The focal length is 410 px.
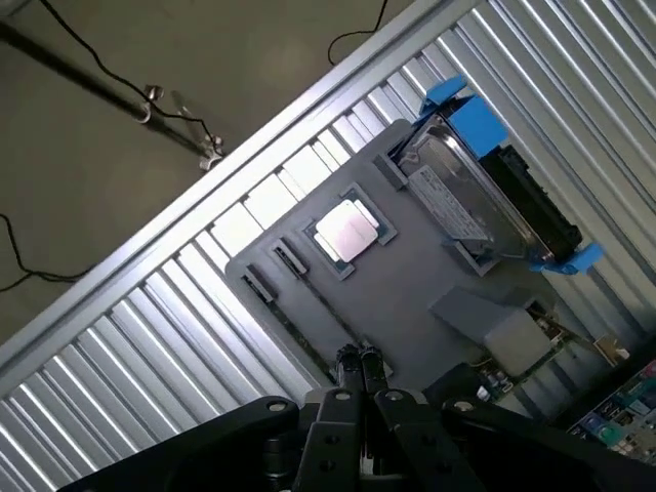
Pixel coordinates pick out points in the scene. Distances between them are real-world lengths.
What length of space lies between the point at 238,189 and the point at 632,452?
36.8cm

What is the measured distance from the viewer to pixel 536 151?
357 millimetres

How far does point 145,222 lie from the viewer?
3.929 feet

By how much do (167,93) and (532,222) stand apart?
1231 millimetres

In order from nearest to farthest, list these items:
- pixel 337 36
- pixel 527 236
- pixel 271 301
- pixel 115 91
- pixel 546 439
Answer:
1. pixel 546 439
2. pixel 527 236
3. pixel 271 301
4. pixel 115 91
5. pixel 337 36

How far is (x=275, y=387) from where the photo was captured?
36.1 centimetres

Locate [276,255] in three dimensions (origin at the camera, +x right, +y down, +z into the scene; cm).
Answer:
(-4.1, 0.4, 32.6)

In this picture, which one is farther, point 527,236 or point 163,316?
point 163,316

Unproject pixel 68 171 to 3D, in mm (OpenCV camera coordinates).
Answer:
(-778, -237, 1200)

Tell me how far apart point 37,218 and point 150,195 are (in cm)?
35.3

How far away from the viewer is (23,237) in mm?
1205

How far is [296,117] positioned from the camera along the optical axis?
35.4 cm

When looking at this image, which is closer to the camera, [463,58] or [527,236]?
[527,236]

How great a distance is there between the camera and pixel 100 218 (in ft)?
3.94

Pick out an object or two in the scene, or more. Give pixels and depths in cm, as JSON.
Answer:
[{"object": "grey holder tray", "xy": [410, 297], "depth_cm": 35.0}, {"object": "ram", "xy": [336, 316], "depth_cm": 34.9}, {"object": "loose processor", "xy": [349, 231], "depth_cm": 33.5}]

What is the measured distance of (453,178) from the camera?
0.23 metres

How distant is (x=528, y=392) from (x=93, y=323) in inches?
15.66

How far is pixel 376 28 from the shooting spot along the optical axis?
1183mm
